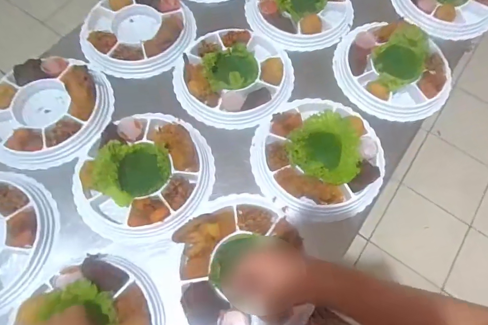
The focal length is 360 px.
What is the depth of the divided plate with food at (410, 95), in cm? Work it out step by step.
Edge pixels: (333, 71), (451, 71)
Real span ≈ 23.3 cm
Apparent span = 451 - 333 = 118 px
Depth = focal length * real span / apparent span = 360 * 23.3 / 118 = 71.1 cm
